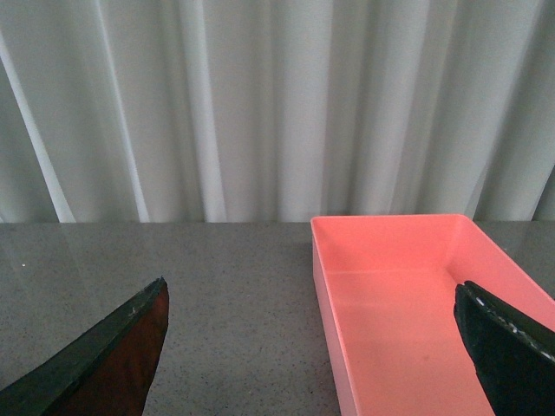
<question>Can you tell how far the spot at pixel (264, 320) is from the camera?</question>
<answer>47.8 centimeters</answer>
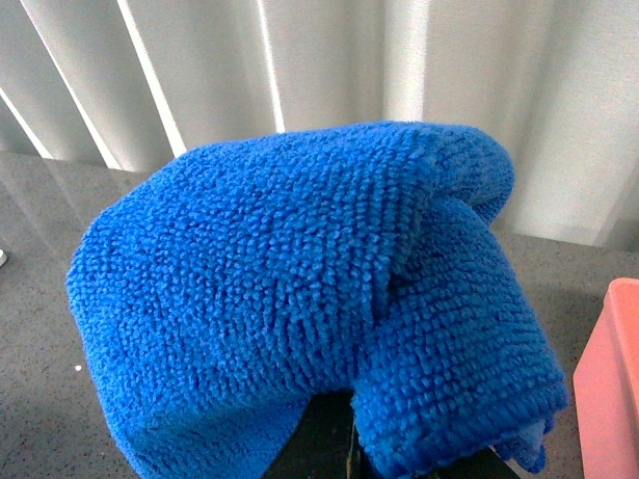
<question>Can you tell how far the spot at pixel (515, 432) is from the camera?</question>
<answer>6.3 centimeters</answer>
